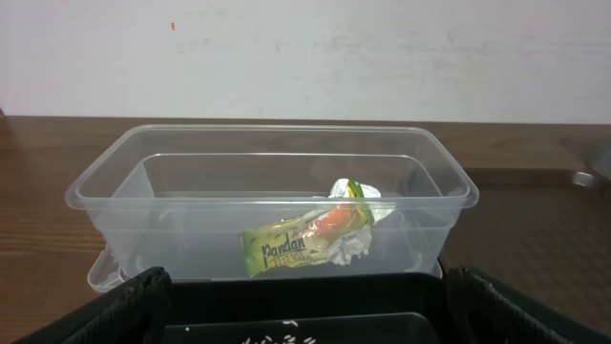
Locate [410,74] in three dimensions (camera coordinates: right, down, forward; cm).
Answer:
(19.3, -18.7, 58.5)

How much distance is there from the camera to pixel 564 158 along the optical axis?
1.711ft

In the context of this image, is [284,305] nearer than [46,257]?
Yes

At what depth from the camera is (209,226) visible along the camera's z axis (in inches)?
9.50

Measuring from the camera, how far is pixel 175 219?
0.772 feet

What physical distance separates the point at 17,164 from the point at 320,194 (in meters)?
0.444

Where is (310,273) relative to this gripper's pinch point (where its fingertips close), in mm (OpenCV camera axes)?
(3, 57, 183)

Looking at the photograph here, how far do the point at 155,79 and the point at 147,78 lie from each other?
0.044ft

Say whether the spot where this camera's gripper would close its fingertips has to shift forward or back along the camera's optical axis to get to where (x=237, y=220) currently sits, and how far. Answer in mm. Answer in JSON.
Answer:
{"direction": "forward", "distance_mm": 142}

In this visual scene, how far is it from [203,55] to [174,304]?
441 millimetres

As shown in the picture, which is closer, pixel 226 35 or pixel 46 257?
pixel 46 257

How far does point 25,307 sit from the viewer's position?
0.850ft

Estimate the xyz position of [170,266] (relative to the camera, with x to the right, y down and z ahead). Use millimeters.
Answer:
(-121, 82, 272)

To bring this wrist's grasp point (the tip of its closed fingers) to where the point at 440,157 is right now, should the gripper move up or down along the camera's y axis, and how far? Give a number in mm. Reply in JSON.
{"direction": "up", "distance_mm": 49}

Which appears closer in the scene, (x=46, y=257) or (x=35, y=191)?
(x=46, y=257)

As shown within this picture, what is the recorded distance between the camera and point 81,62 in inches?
21.31

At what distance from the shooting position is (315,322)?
0.257m

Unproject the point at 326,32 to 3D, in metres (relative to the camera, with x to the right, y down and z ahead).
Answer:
(0.031, -0.243, 0.536)

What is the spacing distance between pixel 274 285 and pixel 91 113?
1.839ft

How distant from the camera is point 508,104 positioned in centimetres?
62.7

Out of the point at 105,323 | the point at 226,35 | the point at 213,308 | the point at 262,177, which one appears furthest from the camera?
the point at 226,35

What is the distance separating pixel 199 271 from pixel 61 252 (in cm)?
15.5

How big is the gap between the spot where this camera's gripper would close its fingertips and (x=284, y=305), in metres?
0.176

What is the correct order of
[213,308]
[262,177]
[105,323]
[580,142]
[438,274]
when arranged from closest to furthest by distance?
[105,323]
[213,308]
[438,274]
[262,177]
[580,142]

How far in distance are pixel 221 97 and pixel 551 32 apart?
2.017 ft

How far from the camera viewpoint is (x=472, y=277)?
84 millimetres

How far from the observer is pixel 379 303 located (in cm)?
26.1
